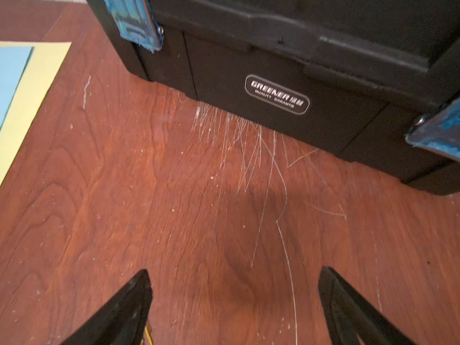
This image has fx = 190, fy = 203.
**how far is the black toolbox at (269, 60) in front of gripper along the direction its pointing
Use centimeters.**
9.7 cm

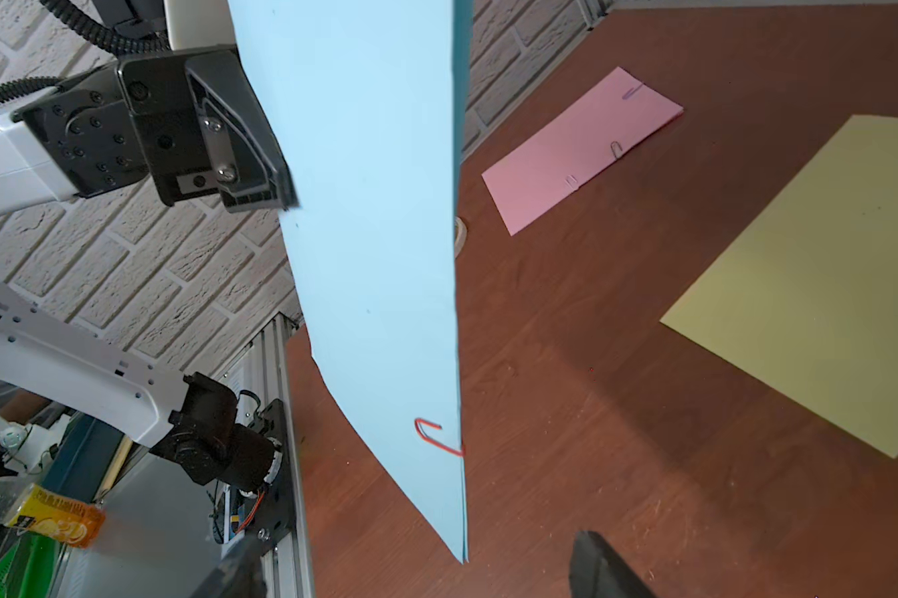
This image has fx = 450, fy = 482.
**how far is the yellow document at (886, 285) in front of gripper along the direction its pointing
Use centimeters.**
18.8 cm

